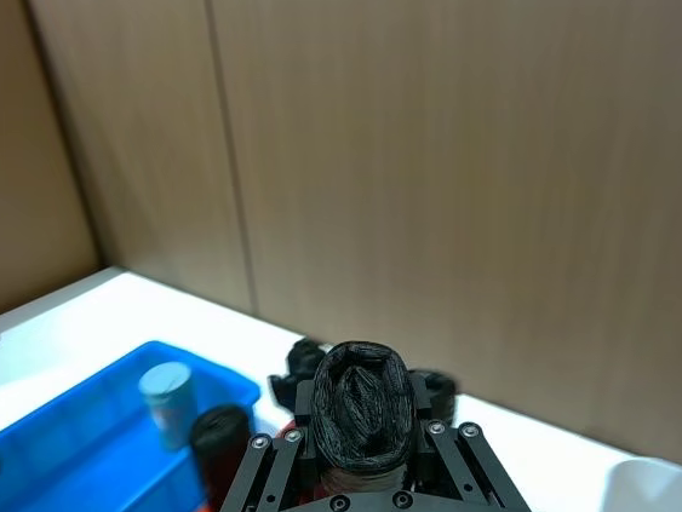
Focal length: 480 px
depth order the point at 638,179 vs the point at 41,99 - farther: the point at 41,99
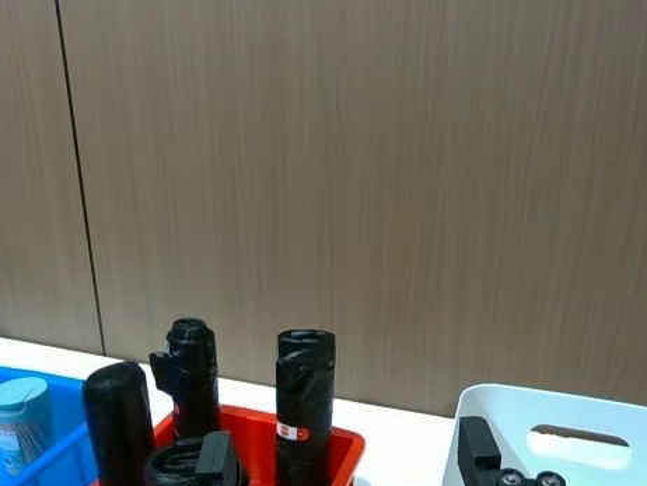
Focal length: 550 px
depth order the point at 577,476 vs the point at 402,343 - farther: the point at 402,343
